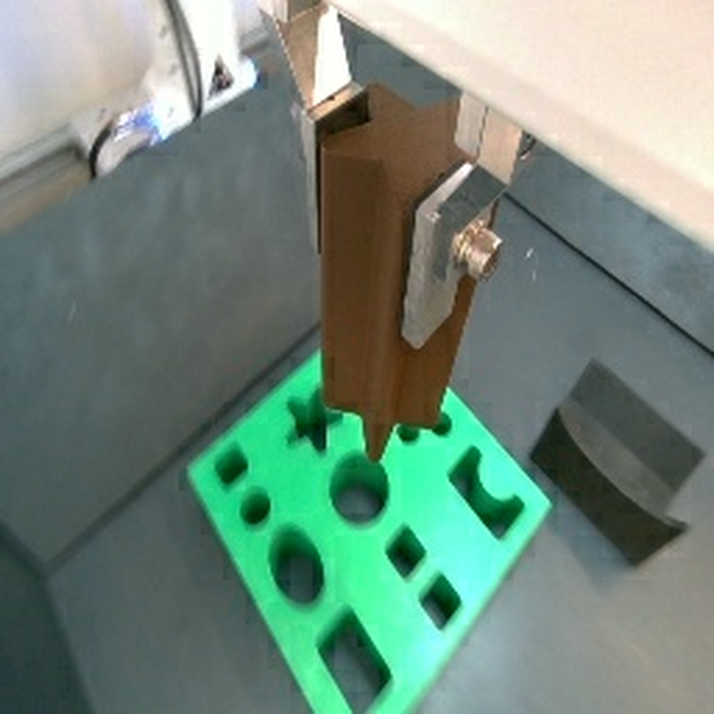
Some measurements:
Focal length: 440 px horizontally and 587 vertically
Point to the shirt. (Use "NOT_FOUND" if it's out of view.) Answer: NOT_FOUND
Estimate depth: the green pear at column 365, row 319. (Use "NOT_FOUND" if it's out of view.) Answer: NOT_FOUND
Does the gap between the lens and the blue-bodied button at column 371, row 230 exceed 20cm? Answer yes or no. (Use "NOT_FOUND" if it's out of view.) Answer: NOT_FOUND
